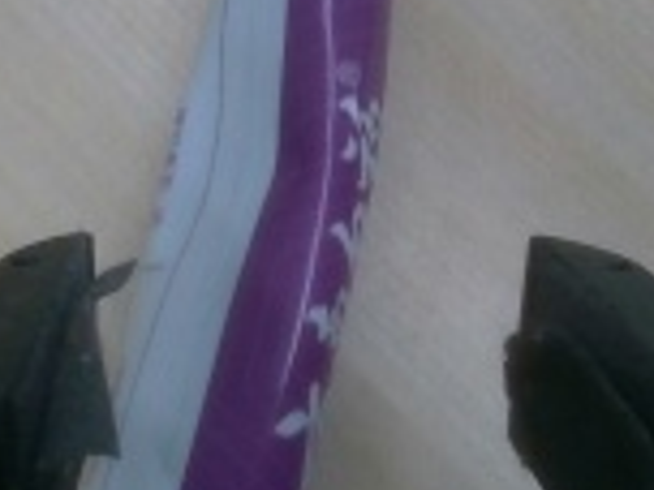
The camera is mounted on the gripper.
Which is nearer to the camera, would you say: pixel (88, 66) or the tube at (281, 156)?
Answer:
The tube at (281, 156).
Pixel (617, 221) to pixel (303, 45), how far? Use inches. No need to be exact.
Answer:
About 3 in.
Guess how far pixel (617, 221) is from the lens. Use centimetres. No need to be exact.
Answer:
About 16 cm.
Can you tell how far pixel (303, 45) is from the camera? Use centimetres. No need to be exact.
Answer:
About 13 cm.
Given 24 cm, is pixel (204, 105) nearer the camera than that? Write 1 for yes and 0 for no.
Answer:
1
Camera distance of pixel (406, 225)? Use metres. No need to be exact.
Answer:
About 0.16 m.
